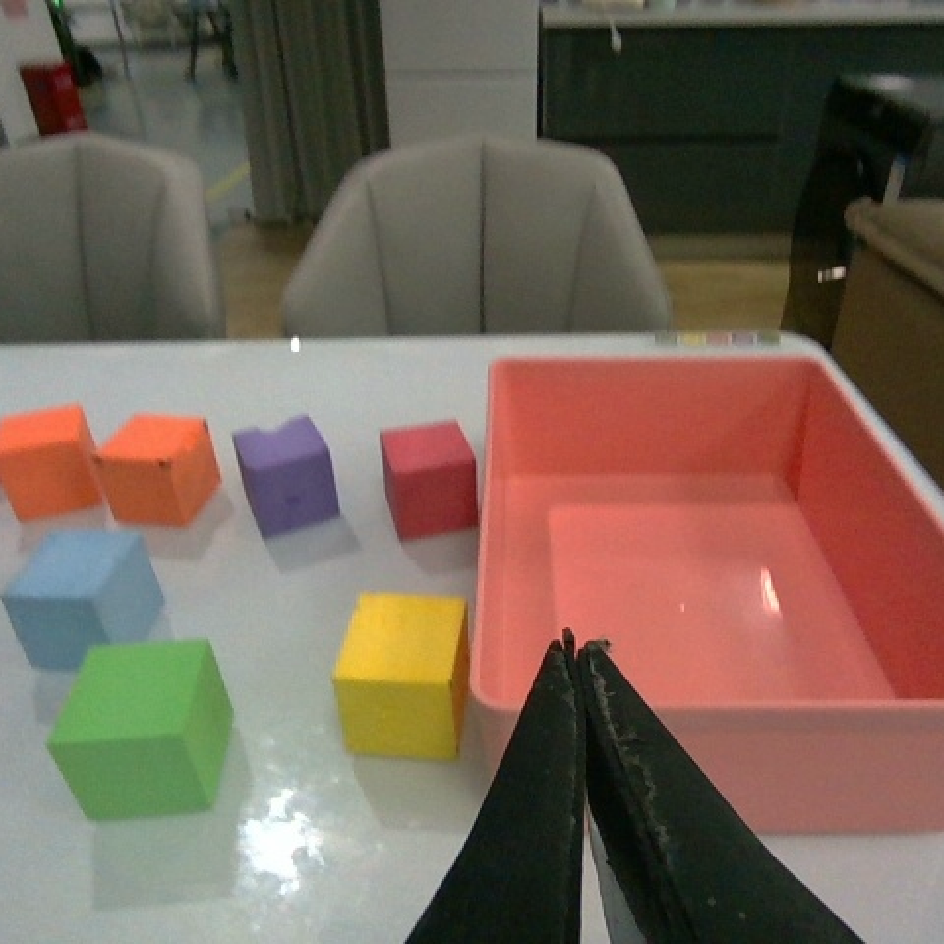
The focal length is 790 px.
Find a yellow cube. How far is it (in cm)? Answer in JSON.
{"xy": [398, 677], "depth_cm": 38.2}
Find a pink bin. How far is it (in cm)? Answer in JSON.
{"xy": [705, 512], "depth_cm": 59.0}
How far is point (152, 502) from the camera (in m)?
0.580
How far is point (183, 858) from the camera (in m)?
0.377
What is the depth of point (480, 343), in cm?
85.7
